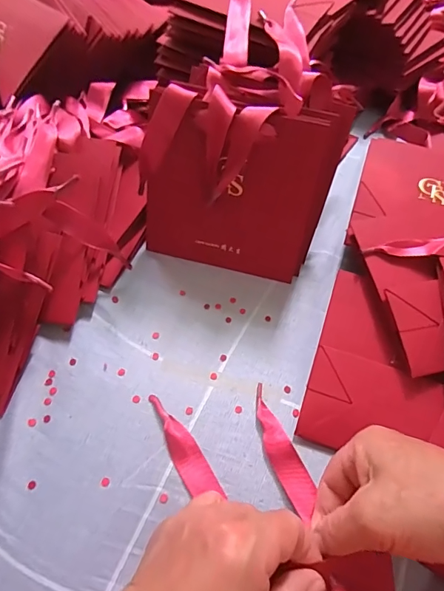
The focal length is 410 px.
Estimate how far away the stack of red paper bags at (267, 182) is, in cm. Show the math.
Edges: (331, 95), (287, 282)
Real size ≈ 16.6 cm
Size in pixels = √((331 − 287)² + (282 − 95)²) = 192 px
Distance from the camera = focal length × real size / size in pixels = 410 × 16.6 / 192 = 35.4 cm
